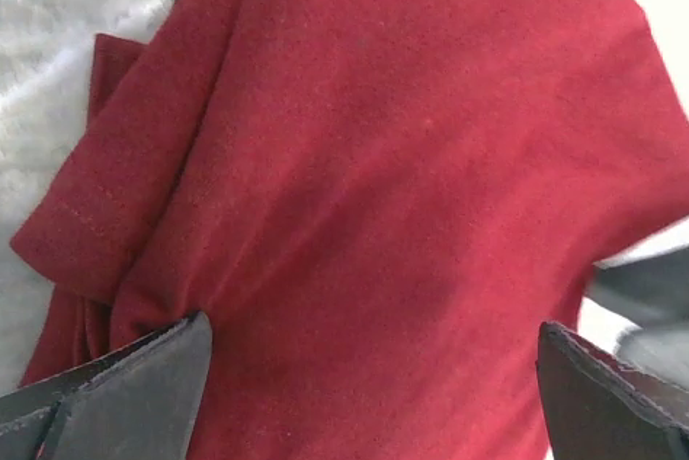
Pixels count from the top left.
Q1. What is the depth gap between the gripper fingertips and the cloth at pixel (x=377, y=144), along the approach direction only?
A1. 2.0 in

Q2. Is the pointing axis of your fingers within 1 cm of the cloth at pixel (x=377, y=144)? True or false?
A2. false

